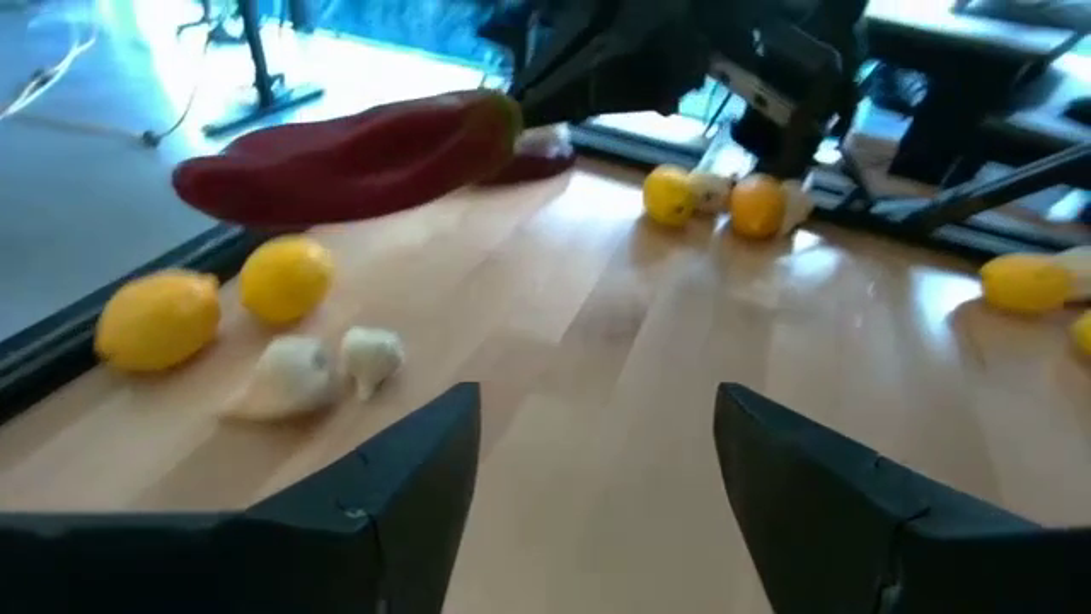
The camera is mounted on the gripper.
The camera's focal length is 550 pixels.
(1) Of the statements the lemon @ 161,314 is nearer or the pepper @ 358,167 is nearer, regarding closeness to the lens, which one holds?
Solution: The pepper is nearer
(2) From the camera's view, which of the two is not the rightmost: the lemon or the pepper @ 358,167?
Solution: The lemon
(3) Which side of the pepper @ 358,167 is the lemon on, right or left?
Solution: Left
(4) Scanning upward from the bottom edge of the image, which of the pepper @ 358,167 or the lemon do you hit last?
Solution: The pepper
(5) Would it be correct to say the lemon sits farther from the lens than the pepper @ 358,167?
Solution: Yes
